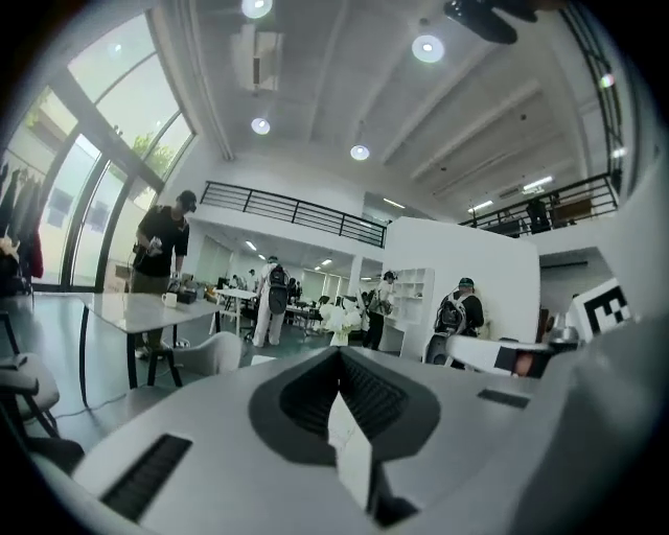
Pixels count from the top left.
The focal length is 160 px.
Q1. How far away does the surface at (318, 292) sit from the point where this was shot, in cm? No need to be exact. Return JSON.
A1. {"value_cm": 753}

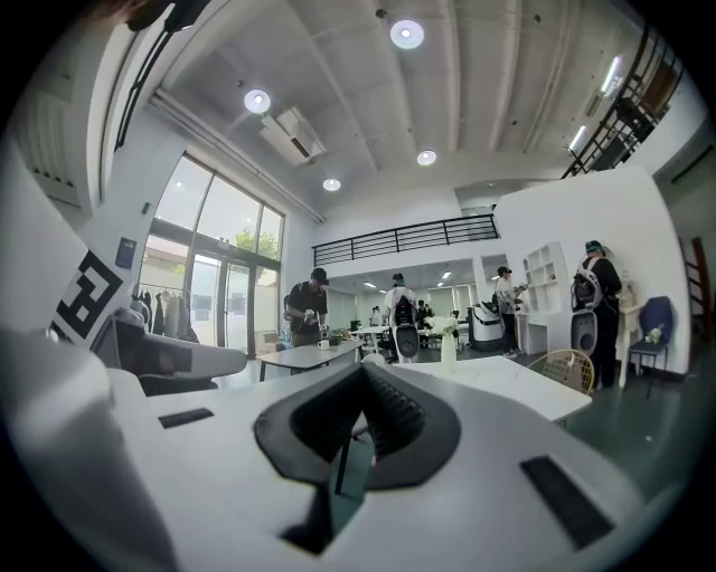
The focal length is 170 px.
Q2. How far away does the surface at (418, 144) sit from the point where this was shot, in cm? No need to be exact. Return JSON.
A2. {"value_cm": 429}

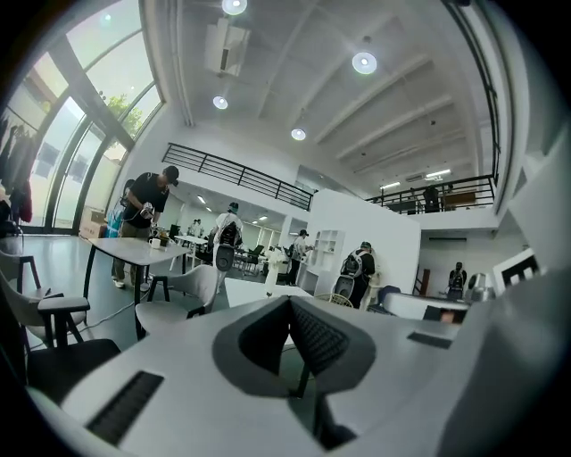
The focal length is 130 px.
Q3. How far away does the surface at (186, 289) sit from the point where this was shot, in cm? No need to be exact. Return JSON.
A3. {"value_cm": 87}

